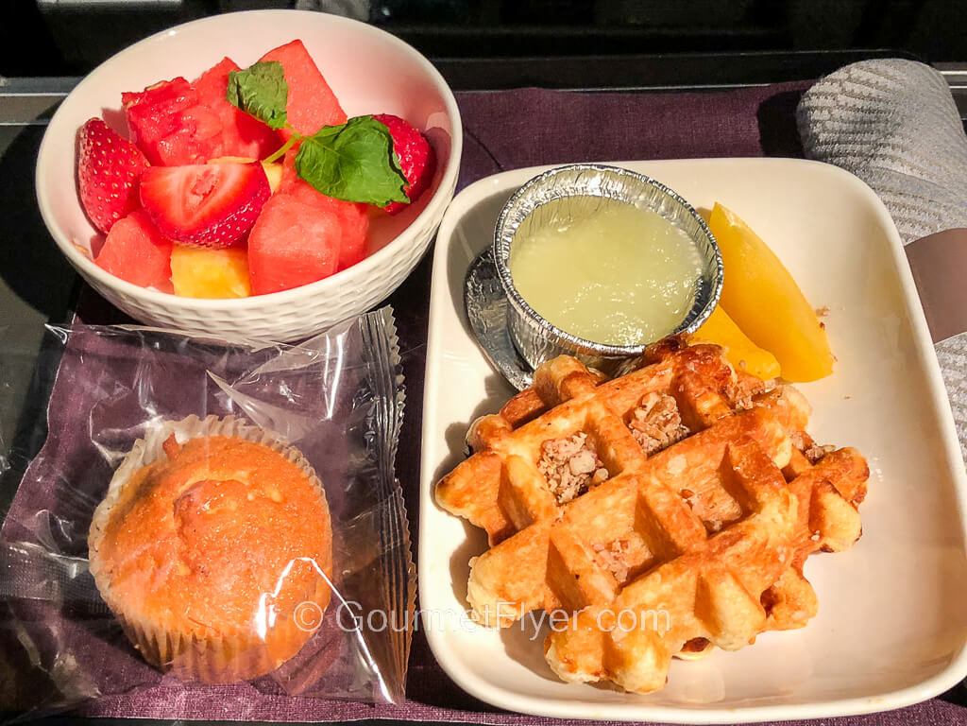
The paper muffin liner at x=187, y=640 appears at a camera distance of 25.9 cm.
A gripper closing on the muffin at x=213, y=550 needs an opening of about 6.2 cm.
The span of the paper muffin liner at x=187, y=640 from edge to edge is 6.2 cm.
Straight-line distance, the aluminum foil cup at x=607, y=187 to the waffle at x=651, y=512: 9.6 cm.
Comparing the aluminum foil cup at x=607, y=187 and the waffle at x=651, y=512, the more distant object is the aluminum foil cup.
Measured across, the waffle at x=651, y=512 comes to 9.4 cm.
